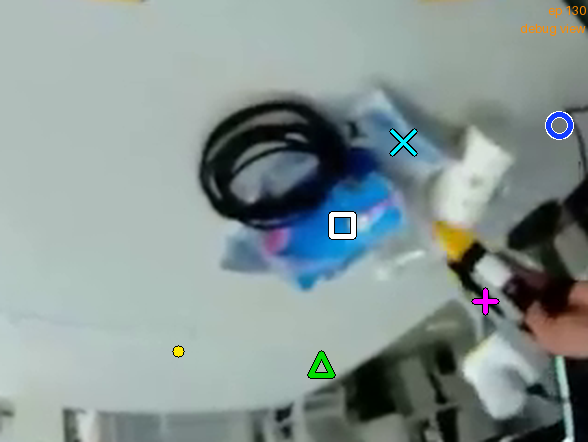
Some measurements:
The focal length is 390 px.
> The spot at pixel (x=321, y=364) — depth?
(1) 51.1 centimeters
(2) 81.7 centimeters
2
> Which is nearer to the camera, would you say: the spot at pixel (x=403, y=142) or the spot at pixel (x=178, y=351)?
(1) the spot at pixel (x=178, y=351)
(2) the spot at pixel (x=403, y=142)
2
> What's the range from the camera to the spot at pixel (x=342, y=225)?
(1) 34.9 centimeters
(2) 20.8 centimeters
1
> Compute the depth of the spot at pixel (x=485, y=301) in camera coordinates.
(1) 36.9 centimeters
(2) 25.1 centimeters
1
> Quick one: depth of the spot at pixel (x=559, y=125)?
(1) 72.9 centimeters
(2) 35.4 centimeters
2
